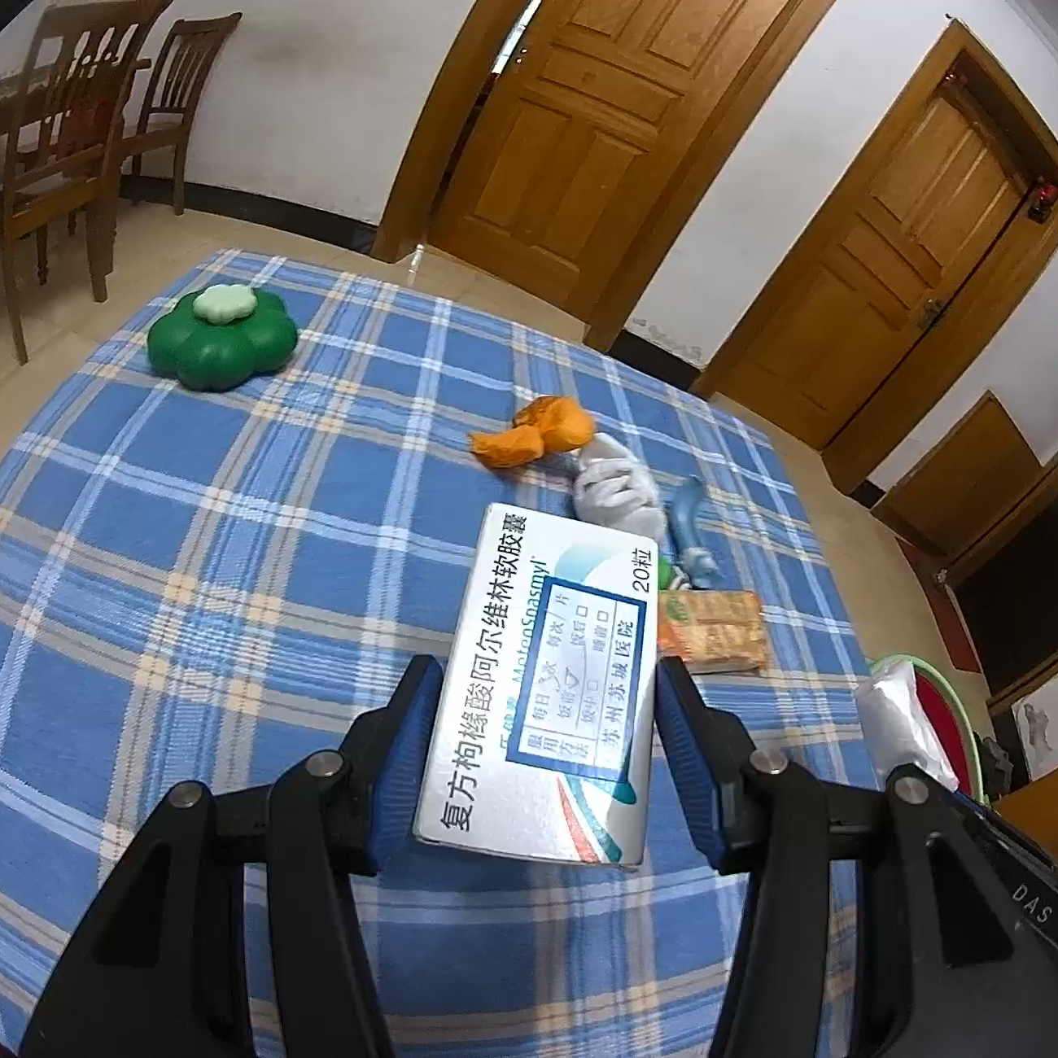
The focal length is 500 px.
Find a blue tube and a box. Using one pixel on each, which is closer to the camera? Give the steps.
Blue tube: pixel (692, 556), depth ~ 28.2 cm
Box: pixel (539, 754), depth ~ 10.1 cm
Comparison: 10.1 < 28.2
Closer to the camera: box
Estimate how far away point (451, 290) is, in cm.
163.6
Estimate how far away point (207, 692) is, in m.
0.140
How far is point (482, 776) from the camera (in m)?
0.096
